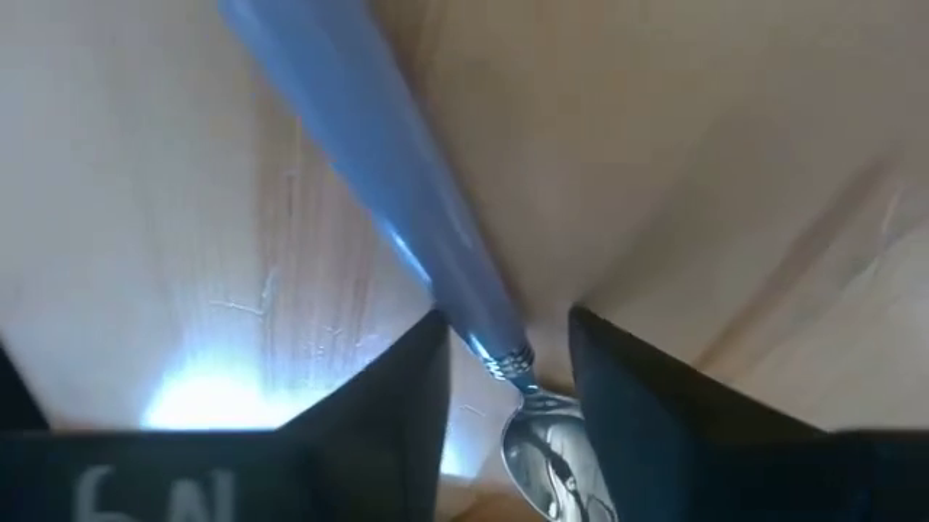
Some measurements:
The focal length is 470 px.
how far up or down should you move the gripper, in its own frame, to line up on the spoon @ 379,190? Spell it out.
Up four centimetres

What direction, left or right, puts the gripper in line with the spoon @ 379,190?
Left

